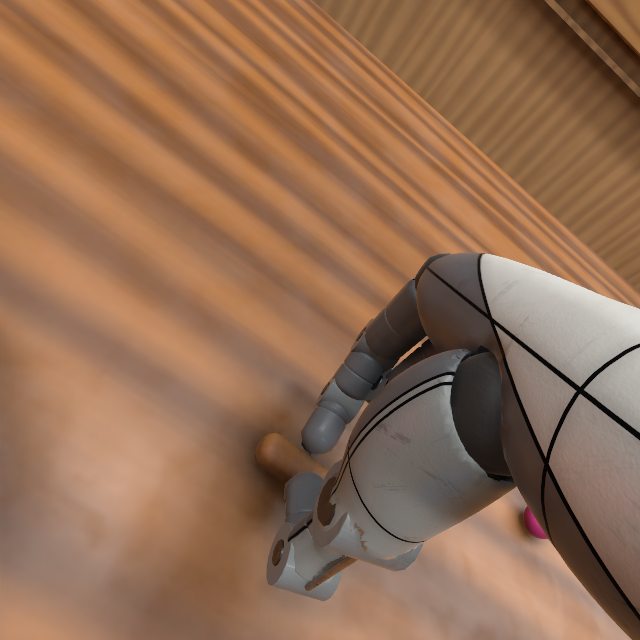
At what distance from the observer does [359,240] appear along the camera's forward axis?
0.308m

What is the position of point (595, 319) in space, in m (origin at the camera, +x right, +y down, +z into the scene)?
(0.045, 0.000, 0.072)

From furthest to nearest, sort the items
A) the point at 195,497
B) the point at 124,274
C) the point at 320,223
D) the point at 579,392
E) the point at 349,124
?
the point at 349,124
the point at 320,223
the point at 124,274
the point at 195,497
the point at 579,392

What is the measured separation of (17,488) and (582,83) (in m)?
1.400

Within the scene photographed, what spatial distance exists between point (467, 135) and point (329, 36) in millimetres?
887

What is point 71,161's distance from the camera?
20.6cm

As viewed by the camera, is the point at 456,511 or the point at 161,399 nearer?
the point at 456,511

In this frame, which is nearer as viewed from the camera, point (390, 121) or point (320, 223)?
point (320, 223)

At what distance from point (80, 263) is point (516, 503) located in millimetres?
253

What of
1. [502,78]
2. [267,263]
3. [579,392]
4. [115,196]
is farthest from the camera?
[502,78]

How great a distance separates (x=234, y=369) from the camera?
0.637 ft

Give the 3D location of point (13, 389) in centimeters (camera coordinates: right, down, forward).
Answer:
(-9.9, 2.2, 14.3)

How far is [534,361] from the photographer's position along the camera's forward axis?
7.2 cm

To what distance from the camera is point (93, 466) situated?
0.144m

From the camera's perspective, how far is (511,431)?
2.83 inches

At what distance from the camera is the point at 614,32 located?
1041mm

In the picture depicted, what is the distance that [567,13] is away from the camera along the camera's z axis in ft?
3.421

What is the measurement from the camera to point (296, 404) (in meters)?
0.202

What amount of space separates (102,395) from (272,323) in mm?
87

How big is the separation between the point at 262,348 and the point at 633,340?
162 mm

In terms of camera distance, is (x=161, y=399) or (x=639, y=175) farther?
(x=639, y=175)

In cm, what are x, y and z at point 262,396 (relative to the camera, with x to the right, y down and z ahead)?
(-2.5, 3.4, 19.5)

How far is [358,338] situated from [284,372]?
46 millimetres
